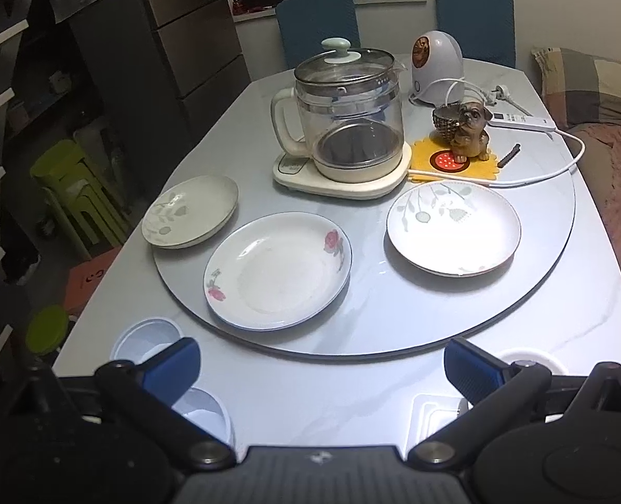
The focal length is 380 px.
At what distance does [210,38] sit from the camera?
1582mm

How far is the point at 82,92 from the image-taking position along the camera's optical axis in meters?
2.225

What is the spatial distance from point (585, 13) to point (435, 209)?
63.22 inches

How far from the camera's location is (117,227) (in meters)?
1.812

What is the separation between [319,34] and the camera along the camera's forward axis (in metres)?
1.569

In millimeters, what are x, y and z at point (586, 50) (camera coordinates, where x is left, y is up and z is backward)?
(-1306, 957, -1288)

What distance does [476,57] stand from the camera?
1.490 metres

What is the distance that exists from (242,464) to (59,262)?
7.720 ft

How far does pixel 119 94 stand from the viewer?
5.260ft

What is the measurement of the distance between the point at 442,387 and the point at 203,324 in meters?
0.330

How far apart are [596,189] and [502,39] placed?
82.9 cm

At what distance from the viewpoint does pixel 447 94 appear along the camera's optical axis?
28.19 inches

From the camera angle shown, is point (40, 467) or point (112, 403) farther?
point (112, 403)

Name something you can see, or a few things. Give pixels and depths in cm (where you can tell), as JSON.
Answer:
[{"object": "yellow mat", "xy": [425, 158], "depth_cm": 65.7}, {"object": "white appliance", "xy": [436, 68], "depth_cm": 71.8}, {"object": "white bowl", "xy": [532, 357]}]

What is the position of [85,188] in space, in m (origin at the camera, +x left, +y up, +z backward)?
(1.079, 0.300, -1.605)

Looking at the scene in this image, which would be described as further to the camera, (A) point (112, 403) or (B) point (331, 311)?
(B) point (331, 311)

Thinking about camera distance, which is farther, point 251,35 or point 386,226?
point 251,35

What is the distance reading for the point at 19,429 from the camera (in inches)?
1.98
